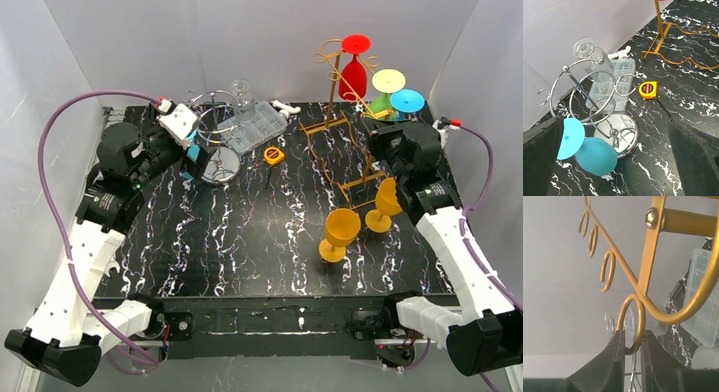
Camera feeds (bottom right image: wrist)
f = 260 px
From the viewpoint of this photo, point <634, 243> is 63 cm away.
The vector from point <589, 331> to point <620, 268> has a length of 32 cm.
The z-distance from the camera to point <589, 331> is 91 cm.
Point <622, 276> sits 71 cm from the camera.
